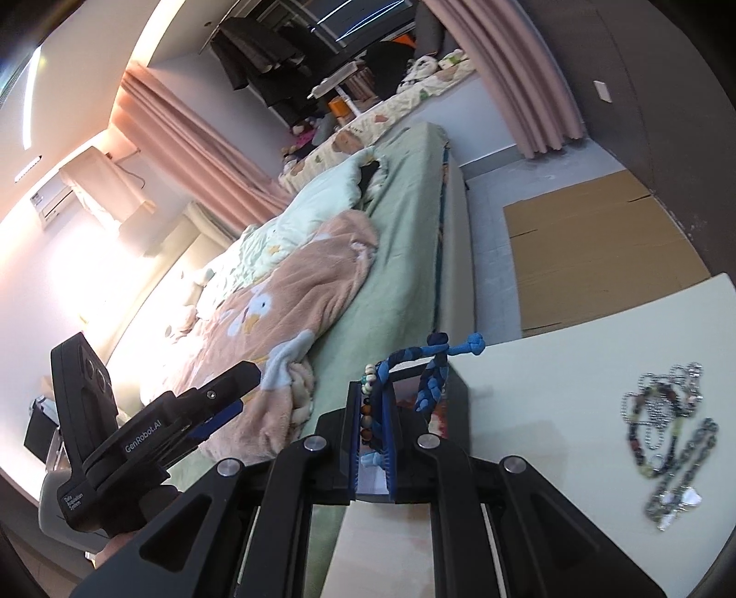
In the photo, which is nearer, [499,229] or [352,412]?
[352,412]

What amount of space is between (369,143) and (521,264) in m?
1.163

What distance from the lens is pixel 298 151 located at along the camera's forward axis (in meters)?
2.026

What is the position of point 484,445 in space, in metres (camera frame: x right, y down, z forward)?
(0.103, 0.115, 0.217)

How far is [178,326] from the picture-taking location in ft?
4.447

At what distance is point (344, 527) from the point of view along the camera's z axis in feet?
0.775

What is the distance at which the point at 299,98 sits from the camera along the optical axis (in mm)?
1623

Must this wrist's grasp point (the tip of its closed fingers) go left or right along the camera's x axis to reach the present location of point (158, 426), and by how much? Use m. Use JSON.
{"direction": "left", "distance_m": 0.106}

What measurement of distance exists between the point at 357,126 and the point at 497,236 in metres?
1.050

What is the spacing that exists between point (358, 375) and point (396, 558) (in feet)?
0.805

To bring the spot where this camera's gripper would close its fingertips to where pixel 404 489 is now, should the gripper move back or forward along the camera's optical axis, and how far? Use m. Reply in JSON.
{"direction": "back", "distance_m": 0.063}

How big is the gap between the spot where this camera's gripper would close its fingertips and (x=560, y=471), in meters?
0.174

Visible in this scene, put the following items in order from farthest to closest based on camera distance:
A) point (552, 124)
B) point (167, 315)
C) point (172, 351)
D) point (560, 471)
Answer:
point (167, 315) → point (172, 351) → point (552, 124) → point (560, 471)

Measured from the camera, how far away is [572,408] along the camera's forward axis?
0.181 meters

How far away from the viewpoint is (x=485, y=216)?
3.870 feet

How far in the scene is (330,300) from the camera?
1.716ft

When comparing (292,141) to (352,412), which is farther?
(292,141)

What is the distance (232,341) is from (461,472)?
0.596m

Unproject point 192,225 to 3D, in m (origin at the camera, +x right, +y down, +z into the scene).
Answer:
(-1.565, -0.806, 2.091)

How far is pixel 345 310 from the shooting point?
0.521m

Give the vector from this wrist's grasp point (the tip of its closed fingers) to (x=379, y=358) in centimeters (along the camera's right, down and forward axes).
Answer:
(1.6, 2.3, 26.0)

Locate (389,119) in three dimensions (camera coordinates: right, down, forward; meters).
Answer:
(0.123, -1.107, 1.320)

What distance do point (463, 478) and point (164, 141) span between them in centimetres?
254.4

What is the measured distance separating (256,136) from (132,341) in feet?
6.072

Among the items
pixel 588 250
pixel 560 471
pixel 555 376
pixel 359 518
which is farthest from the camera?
pixel 588 250

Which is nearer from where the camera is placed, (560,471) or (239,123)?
(560,471)

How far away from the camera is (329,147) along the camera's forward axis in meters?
1.548
